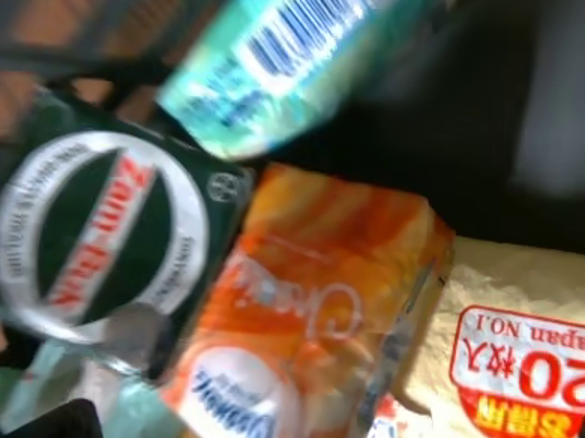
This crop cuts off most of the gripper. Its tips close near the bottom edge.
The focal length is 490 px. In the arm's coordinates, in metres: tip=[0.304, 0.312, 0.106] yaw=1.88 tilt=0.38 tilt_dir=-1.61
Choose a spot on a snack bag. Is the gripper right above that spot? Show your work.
Snack bag: pixel (311, 317)
Going straight down, the gripper lands at: (358, 380)
Error right in the image ≈ -0.014 m
Error up in the image ≈ 0.012 m
Image right, in the arm's axes = (cos(yaw), sin(yaw)) = (cos(1.88), sin(1.88)) = (-0.304, 0.953)
Image up, in the arm's axes = (-sin(yaw), cos(yaw)) = (-0.953, -0.304)
Move = error right × image right + error up × image up = -0.014 × (-0.304, 0.953) + 0.012 × (-0.953, -0.304) = (-0.007, -0.017) m
Goal = tip + move = (0.304, 0.312) + (-0.007, -0.017) = (0.297, 0.295) m
Length of the move = √((-0.007)² + (-0.017)²) = 0.018 m
Lined up (within 0.02 m)? 0.018 < 0.02, so yes
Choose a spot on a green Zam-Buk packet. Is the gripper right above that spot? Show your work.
Green Zam-Buk packet: pixel (104, 237)
Going straight down, the gripper lands at: (358, 380)
Error right in the image ≈ -0.075 m
Error up in the image ≈ 0.024 m
Image right, in the arm's axes = (cos(yaw), sin(yaw)) = (cos(1.88), sin(1.88)) = (-0.304, 0.953)
Image up, in the arm's axes = (-sin(yaw), cos(yaw)) = (-0.953, -0.304)
Move = error right × image right + error up × image up = -0.075 × (-0.304, 0.953) + 0.024 × (-0.953, -0.304) = (0.000, -0.079) m
Goal = tip + move = (0.304, 0.312) + (0.000, -0.079) = (0.304, 0.233) m
Length of the move = √(0.000² + (-0.079)²) = 0.079 m
Lined up (within 0.02 m)? 0.079 ≥ 0.02, so no
